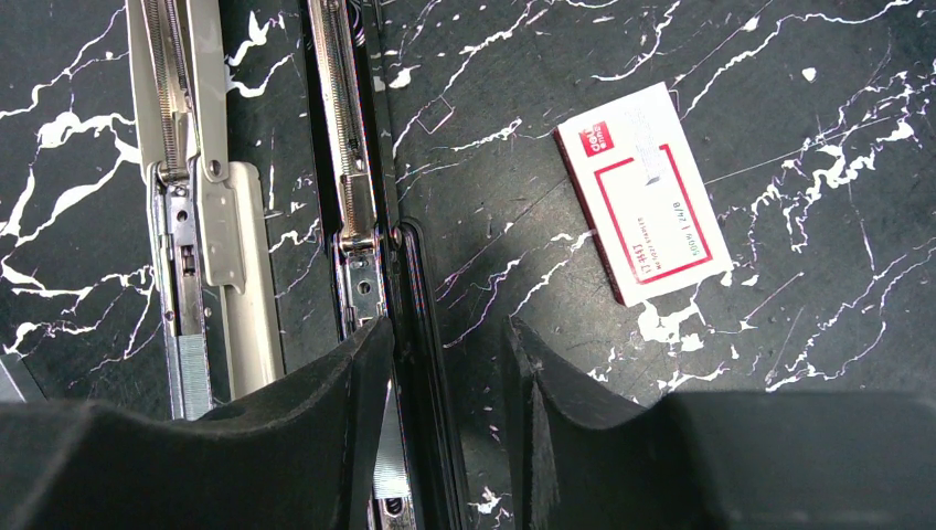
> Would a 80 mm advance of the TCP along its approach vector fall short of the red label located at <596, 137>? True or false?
false
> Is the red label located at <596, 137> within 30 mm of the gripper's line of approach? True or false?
false
